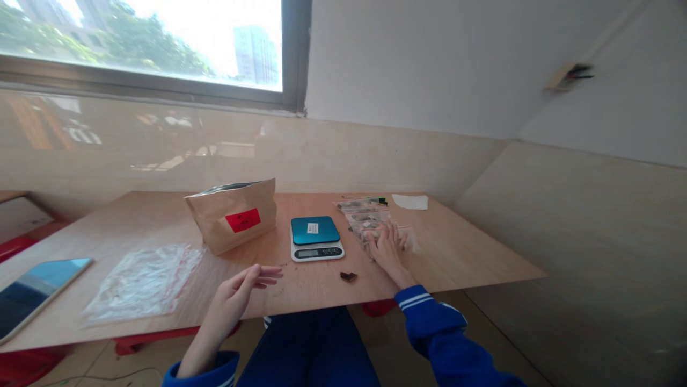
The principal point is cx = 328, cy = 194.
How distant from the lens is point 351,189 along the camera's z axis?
0.726m

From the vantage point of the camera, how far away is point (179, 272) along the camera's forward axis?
0.358 meters

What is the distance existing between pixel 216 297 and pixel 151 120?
300.9 centimetres

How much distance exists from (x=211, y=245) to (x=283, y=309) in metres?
0.239

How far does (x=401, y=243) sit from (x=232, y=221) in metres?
0.399

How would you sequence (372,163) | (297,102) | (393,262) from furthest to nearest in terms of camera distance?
(372,163) → (297,102) → (393,262)

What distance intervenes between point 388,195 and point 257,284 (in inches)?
26.05

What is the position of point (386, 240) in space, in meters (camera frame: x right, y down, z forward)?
(0.139, 0.147, 0.410)

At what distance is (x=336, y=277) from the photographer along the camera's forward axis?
38.5 centimetres

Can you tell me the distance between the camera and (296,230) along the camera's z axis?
48.3cm

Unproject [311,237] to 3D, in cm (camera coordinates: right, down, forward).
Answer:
(-4.5, 15.3, 46.4)

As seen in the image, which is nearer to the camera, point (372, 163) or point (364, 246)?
point (364, 246)

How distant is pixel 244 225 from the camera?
40.6 centimetres

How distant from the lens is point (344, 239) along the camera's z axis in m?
0.503

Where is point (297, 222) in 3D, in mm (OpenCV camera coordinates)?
(-91, 111, 517)

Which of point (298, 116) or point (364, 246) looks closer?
point (364, 246)

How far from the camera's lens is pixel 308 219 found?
533 mm

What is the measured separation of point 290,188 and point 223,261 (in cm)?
36.6

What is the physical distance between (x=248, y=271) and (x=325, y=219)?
0.303 m

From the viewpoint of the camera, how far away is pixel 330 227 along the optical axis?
19.80 inches

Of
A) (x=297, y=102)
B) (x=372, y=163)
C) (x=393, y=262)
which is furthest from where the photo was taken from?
(x=372, y=163)

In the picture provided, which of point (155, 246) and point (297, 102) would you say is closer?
point (155, 246)

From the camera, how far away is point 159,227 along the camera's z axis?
471mm
